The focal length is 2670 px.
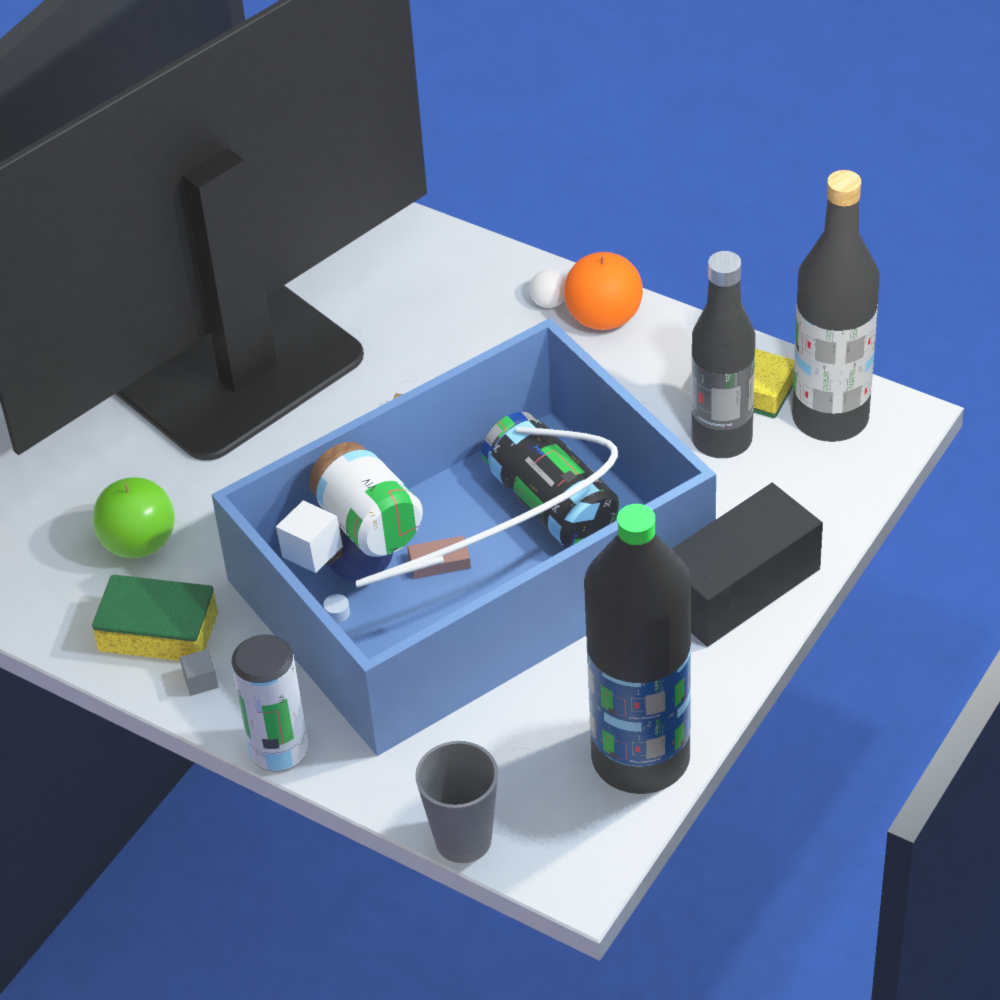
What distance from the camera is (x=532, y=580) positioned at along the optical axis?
2.348 metres

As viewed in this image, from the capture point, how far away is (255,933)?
125.70 inches

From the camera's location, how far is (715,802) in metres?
3.289

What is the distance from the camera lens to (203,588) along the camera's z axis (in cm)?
246.5

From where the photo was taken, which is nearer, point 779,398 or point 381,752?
point 381,752

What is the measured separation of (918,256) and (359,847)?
1.299 metres

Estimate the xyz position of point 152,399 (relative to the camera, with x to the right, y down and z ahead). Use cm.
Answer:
(-34.9, -10.1, 267.6)

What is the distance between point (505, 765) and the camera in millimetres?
2357

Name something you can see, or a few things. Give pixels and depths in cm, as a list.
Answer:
- sponge (154, 617): 244.4 cm
- jar (365, 499): 239.5 cm

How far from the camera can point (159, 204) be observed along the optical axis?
2.492m

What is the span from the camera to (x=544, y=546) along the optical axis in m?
2.526

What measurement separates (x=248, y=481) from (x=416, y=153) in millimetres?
460

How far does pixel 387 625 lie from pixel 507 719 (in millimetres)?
158

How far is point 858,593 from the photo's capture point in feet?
11.497

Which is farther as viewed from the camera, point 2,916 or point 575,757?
point 2,916

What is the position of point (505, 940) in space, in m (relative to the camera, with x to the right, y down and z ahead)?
(0.007, 0.524, 3.168)

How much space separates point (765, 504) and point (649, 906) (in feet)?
2.877

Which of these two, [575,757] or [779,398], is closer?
[575,757]
